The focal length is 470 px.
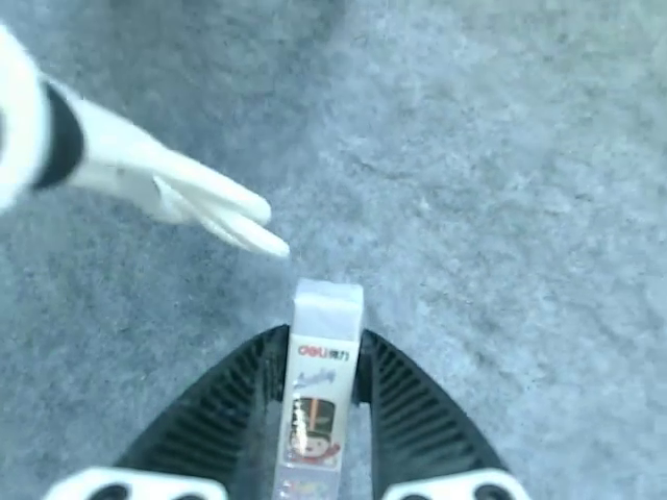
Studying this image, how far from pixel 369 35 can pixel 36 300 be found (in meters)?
0.192

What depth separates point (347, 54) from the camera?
0.218 metres

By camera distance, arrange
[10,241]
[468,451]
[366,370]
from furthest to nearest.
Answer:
1. [10,241]
2. [366,370]
3. [468,451]

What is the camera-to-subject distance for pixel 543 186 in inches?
8.13

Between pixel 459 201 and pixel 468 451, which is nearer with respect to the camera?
pixel 468 451

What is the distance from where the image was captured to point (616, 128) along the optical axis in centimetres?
20.9

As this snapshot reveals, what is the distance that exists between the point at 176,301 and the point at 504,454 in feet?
0.499

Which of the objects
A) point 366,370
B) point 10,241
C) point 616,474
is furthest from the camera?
point 10,241

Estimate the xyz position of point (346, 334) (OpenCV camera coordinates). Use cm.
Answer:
(0.0, 2.1, 11.7)

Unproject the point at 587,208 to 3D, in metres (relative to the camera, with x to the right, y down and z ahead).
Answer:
(0.105, -0.018, 0.205)

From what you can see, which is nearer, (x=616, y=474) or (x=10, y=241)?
(x=616, y=474)

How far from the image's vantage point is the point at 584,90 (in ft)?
0.695

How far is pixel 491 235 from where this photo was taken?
20.4 cm

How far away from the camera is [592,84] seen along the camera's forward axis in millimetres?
212

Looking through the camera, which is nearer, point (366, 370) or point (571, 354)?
point (366, 370)

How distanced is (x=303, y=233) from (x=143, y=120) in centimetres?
9.3

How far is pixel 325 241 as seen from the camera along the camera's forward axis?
0.679ft

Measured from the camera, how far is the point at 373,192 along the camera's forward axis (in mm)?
209

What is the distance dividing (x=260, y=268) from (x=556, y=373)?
0.132 meters

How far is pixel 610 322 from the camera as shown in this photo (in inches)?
7.77

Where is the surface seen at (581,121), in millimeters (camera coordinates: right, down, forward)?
(105, -57, 210)

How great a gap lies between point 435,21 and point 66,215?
7.51 inches

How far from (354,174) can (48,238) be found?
14.1cm
